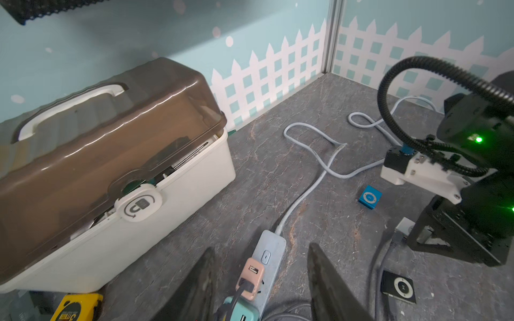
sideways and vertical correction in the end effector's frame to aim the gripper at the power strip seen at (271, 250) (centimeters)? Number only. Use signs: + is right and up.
[2.0, -17.1]
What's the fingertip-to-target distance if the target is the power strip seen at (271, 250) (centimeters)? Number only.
21.7
